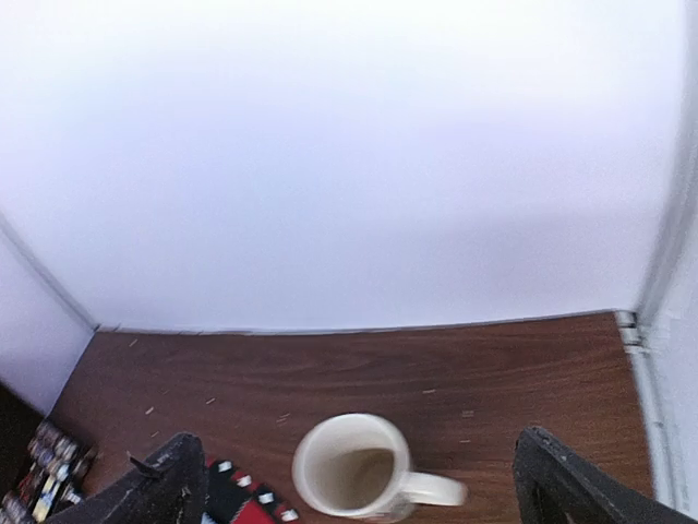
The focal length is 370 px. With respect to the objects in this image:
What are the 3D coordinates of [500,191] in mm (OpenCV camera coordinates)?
(147, -68, 349)

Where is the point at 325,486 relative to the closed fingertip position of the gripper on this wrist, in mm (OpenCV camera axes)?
(-28, 154, 205)

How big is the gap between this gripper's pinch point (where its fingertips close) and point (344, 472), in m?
0.294

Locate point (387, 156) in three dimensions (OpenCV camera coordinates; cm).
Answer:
(3.3, -9.9, 35.1)

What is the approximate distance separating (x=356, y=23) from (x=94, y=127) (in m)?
0.366

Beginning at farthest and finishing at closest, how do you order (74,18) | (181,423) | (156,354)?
(156,354) → (181,423) → (74,18)

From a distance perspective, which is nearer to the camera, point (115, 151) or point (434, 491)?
point (434, 491)

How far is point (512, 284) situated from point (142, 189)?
1.653 ft

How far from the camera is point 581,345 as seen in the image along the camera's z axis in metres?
0.407

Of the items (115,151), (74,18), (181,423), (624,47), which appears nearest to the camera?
(624,47)

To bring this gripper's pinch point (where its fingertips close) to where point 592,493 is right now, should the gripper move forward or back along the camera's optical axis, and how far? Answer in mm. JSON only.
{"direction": "back", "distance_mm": 37}

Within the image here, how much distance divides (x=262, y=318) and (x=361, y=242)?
0.252m

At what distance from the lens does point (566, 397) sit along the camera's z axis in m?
0.369

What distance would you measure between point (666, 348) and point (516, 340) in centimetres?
21.7

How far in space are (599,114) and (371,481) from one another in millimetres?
439

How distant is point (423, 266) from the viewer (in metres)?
0.443

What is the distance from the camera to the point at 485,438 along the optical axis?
37.1 cm

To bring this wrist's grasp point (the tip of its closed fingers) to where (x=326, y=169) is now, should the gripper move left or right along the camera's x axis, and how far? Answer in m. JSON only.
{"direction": "left", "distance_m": 0.030}

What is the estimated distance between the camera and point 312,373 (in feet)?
1.693

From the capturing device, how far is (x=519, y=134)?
0.994 ft

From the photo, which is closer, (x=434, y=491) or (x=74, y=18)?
(x=434, y=491)

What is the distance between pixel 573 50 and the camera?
235mm

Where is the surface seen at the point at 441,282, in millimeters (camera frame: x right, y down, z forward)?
(109, 29, 455)

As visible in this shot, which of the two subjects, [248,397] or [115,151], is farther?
[248,397]

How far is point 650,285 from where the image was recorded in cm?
37.5

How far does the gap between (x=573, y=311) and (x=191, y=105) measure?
1.765ft

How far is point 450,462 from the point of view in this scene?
0.364m
